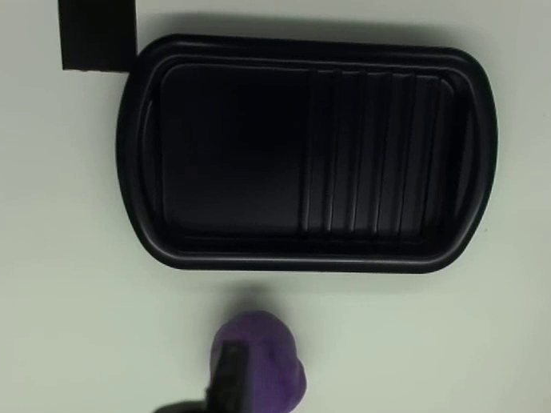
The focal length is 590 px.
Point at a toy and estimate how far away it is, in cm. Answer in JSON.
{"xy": [275, 373], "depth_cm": 40.0}
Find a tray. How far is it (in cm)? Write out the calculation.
Pixel: (235, 151)
Endpoints: (116, 150), (495, 157)
Size in pixels = sqrt((495 - 116)**2 + (157 - 150)**2) = 379 px
Real size ~ 25.4 cm
Depth = focal length * real size / size in pixels = 590 * 25.4 / 379 = 39.5 cm
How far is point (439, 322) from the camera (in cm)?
47.0
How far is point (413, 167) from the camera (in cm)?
42.0
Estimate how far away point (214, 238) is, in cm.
42.9
